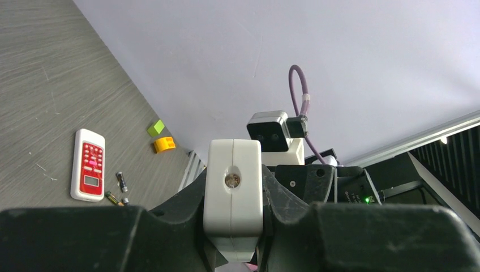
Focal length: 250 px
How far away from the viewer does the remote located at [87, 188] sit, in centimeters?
About 41.0 cm.

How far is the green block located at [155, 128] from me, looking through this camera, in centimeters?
About 66.2 cm.

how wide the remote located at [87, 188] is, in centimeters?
About 5.2 cm.

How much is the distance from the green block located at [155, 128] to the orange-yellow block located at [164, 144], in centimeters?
About 5.0 cm.

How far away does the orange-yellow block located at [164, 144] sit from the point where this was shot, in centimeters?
About 65.0 cm.

